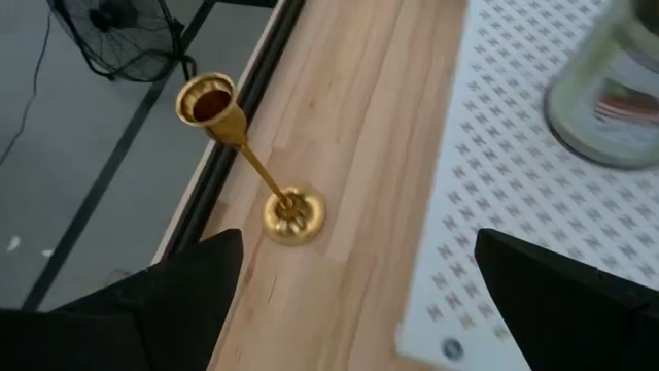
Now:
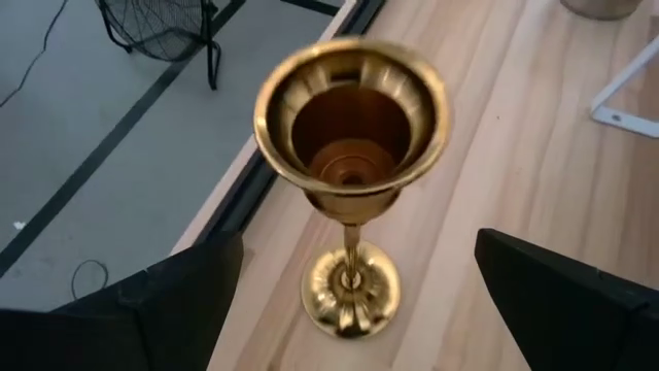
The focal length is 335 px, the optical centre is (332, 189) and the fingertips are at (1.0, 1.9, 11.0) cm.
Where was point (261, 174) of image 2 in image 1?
[222, 156]
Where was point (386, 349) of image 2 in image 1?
[321, 245]
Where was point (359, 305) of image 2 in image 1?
[297, 218]
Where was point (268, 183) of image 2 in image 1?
[229, 162]
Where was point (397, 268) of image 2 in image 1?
[322, 194]
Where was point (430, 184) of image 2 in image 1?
[342, 142]
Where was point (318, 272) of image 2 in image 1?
[269, 210]
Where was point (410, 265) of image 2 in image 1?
[331, 189]
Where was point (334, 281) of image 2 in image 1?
[278, 209]
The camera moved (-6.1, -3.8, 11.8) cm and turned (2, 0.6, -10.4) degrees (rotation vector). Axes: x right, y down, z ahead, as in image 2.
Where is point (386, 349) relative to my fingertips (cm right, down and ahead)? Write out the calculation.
In image 1: (321, 245)
Lens distortion: small
Without the rotation = (321, 245) rotated by (-2, -0.6, 10.4) degrees = (306, 254)
Disparity in y = 254 - 349 = -95 px
Pixels from centre = 254 - 189 = 65 px
Depth = (focal length * move down - pixels from centre * move ahead) / disparity = (335 * (-3.8) - 65 * 11.8) / (-95) = (-1273 - 767) / (-95) = -2040 / (-95) = 21.5 cm
Right of the camera = (x - centre x) * depth / focal length = (386 - 332) * 21.5 / 335 = 3.5 cm
Down from the camera = (y - centre y) * depth / focal length = (349 - 189) * 21.5 / 335 = 10.3 cm
From the fingertips = (right, down, depth) - fingertips = (3.5, 10.3, 21.5) - (1.0, 1.9, 11.0) = (2.5, 8.4, 10.5) cm
Would closing now pinch that exact spot? no
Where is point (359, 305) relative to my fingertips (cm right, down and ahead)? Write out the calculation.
In image 1: (297, 218)
Lens distortion: small
Without the rotation = (297, 218) rotated by (-2, -0.6, 10.4) degrees = (288, 223)
Disparity in y = 223 - 305 = -82 px
Pixels from centre = 223 - 189 = 34 px
Depth = (focal length * move down - pixels from centre * move ahead) / disparity = (335 * (-3.8) - 34 * 11.8) / (-82) = (-1273 - 401.2) / (-82) = -1674.2 / (-82) = 20.4 cm
Right of the camera = (x - centre x) * depth / focal length = (359 - 332) * 20.4 / 335 = 1.6 cm
Down from the camera = (y - centre y) * depth / focal length = (305 - 189) * 20.4 / 335 = 7.1 cm
From the fingertips = (right, down, depth) - fingertips = (1.6, 7.1, 20.4) - (1.0, 1.9, 11.0) = (0.6, 5.2, 9.4) cm
Would closing now pinch that exact spot? no
